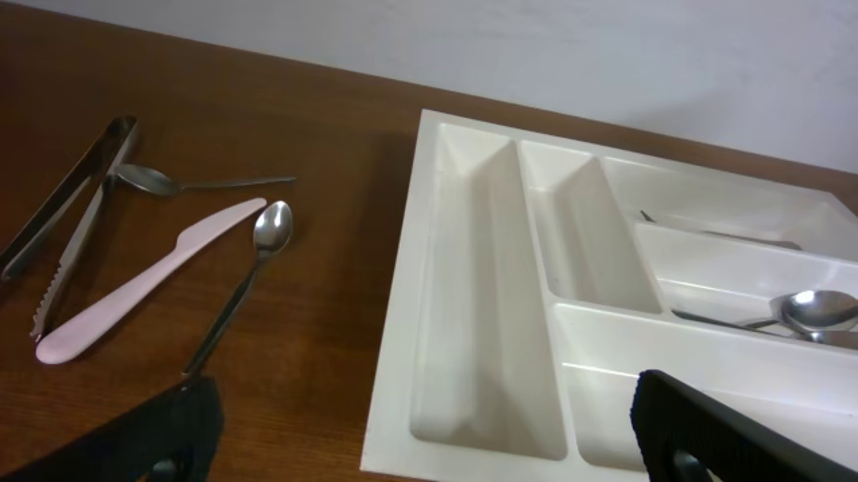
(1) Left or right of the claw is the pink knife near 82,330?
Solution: left
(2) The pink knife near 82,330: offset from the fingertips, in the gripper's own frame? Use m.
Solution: left: 0.189 m, then down: 0.074 m, then forward: 0.118 m
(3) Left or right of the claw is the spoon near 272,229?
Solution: left
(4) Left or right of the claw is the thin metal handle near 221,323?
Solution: left
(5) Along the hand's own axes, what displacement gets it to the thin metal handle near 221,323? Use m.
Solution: left: 0.125 m, then down: 0.086 m, then forward: 0.142 m
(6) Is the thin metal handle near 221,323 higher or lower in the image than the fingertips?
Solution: higher
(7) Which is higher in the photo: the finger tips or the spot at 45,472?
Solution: the finger tips
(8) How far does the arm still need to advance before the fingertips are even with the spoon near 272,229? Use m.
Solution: 0.209 m
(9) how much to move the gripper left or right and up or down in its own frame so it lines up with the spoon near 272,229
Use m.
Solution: left: 0.111 m, then down: 0.055 m
